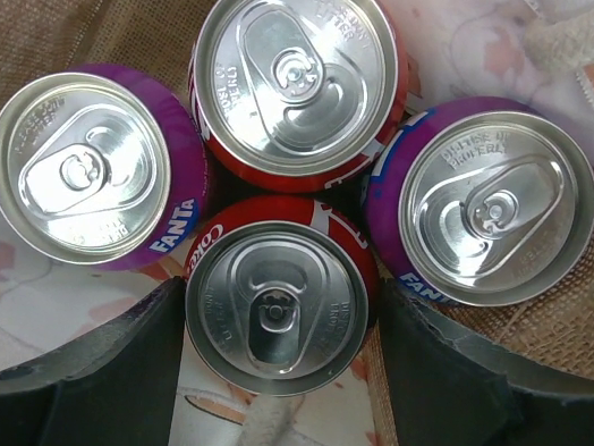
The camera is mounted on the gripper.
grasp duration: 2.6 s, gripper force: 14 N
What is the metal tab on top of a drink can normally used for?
Opening the can
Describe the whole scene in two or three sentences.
Four unopened drink cans are seen from above, two red and two purple, clustered together on fabric. The surface beneath them is a mix of coarse brown cloth and pale cloth with faint pinkish designs. Two dark gripper fingers reach in from the bottom, on either side of the nearest red can.
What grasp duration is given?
2.6 s
Farther one, point (81,166) or the point at (96,16)?
The point at (96,16).
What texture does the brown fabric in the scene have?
A coarse, burlap-like weave
